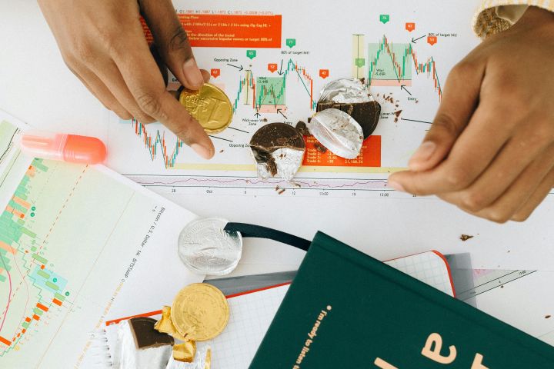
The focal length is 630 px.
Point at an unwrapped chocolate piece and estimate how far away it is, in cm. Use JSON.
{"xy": [352, 102], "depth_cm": 41.8}
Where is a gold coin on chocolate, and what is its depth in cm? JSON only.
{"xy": [200, 311], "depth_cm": 39.8}
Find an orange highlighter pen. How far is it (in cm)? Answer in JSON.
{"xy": [64, 147], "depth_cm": 41.6}
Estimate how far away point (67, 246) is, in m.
0.418
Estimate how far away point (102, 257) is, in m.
0.416
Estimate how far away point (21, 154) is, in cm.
42.8
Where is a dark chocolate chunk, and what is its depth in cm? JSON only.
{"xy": [358, 113], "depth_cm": 41.7}
